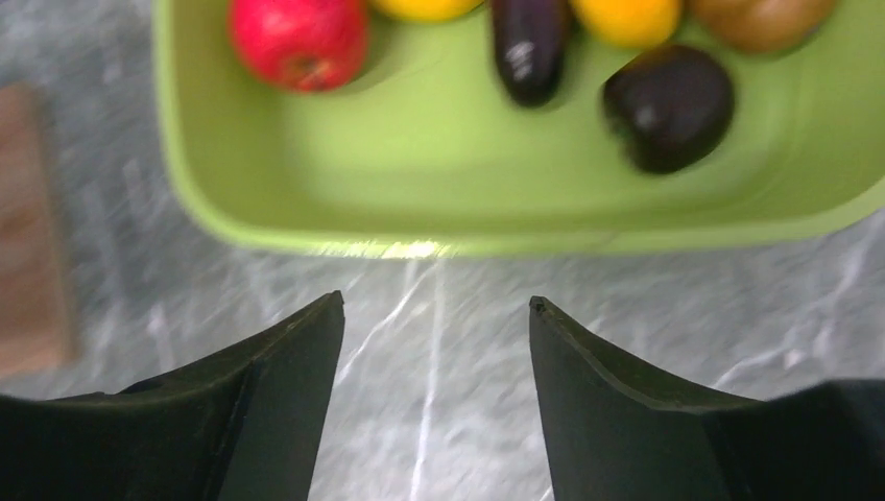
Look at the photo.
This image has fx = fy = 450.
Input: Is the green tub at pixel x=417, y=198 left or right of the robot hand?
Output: I'd say left.
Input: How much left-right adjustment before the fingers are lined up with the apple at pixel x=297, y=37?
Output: It comes to 7.7 cm to the left.
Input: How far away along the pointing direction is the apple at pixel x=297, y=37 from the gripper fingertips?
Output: 16.1 cm ahead.
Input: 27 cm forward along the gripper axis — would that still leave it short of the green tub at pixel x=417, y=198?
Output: no
